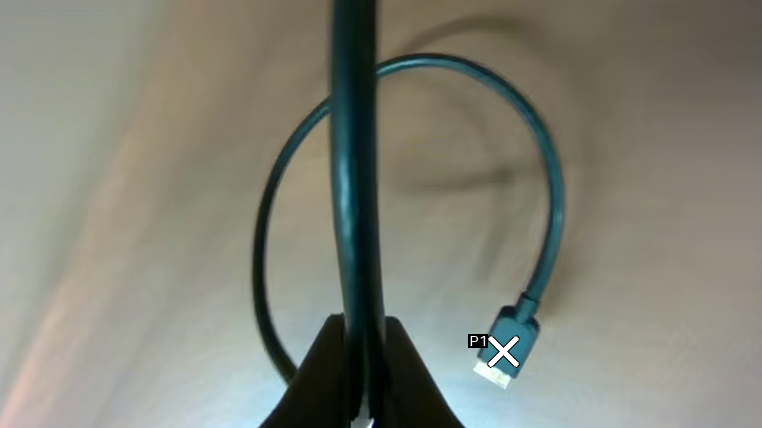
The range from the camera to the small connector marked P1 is 19 cm.
